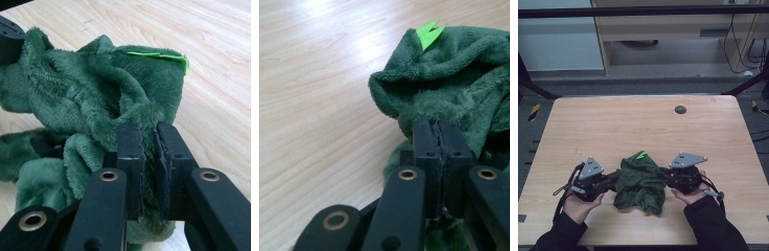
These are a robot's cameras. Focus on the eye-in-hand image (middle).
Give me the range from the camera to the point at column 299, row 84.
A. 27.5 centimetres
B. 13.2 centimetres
A. 27.5 centimetres
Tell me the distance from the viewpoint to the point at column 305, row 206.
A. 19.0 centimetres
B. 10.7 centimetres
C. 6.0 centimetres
A. 19.0 centimetres
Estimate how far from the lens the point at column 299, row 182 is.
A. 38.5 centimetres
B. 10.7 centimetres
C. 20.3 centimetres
C. 20.3 centimetres
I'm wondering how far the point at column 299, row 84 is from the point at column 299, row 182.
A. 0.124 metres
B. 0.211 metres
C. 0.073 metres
A. 0.124 metres
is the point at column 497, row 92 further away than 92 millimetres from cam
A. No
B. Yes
B. Yes
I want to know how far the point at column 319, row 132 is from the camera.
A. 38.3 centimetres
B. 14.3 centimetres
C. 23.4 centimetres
C. 23.4 centimetres
